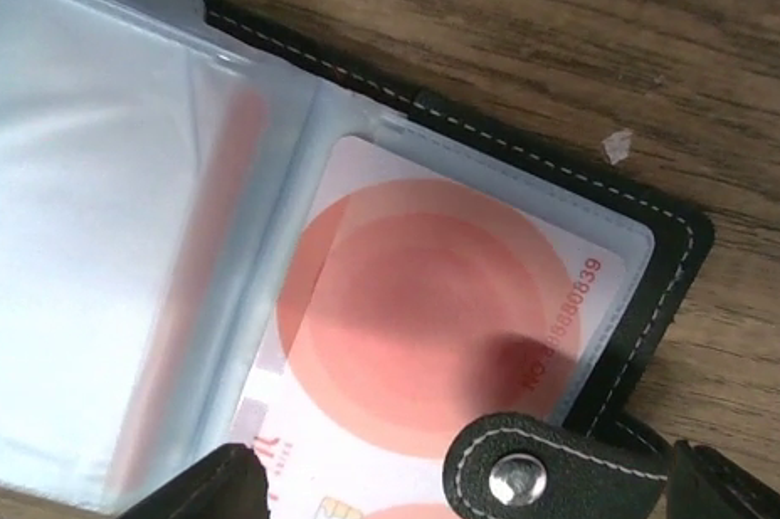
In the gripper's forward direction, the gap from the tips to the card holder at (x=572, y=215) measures 3.4 centimeters.
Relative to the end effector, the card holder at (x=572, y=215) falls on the right.
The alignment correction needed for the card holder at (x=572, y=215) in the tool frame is 1.8 centimeters right and 2.9 centimeters up.
